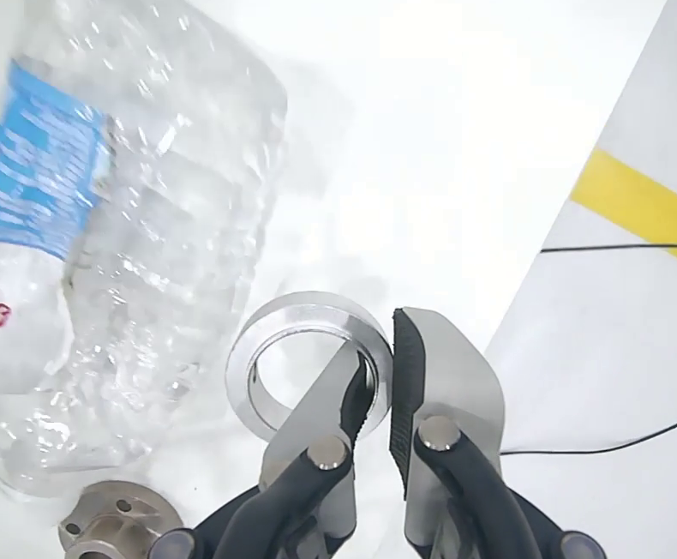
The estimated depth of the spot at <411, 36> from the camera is 14.5 cm.
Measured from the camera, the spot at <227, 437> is 17.9 cm away.
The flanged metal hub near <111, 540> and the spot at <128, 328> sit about 10.4 cm from each other.
